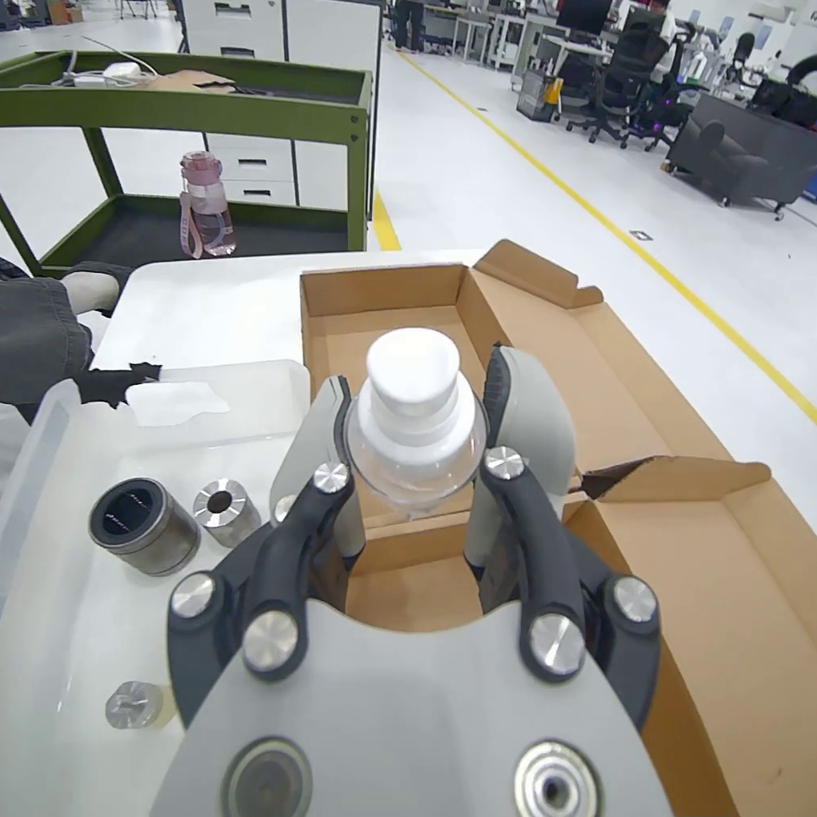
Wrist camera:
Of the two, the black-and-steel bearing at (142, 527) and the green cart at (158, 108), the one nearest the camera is the black-and-steel bearing.
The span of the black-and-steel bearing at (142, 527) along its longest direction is 8.0 cm.
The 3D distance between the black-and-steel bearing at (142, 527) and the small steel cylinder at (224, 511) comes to 5.2 cm.
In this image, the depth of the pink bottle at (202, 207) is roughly 83.1 cm.
